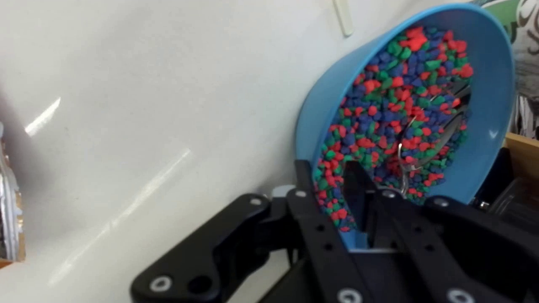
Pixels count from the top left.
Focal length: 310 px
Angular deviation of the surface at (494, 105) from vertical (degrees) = 22
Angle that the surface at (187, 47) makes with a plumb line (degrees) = 90
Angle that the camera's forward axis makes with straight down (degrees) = 36
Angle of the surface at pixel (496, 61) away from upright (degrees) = 20
